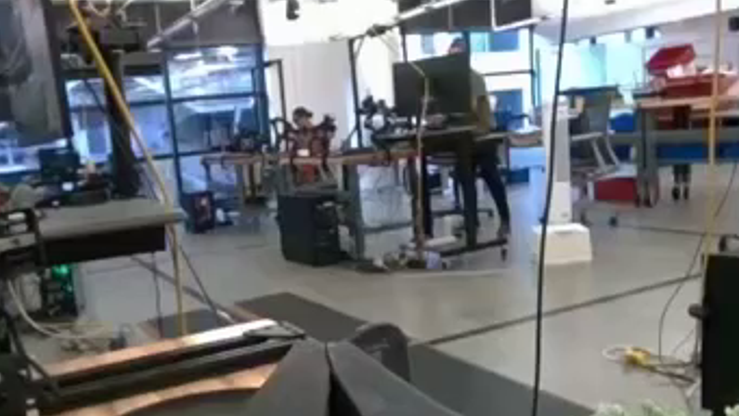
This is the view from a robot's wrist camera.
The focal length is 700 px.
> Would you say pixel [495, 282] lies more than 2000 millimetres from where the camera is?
yes
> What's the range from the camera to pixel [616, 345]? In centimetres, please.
325.0 centimetres
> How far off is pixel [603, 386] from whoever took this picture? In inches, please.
110.0 inches
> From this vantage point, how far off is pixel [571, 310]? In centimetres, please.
380.3 centimetres
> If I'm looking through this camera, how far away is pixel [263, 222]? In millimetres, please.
5667 millimetres
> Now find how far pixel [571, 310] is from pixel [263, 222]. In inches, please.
105.8 inches
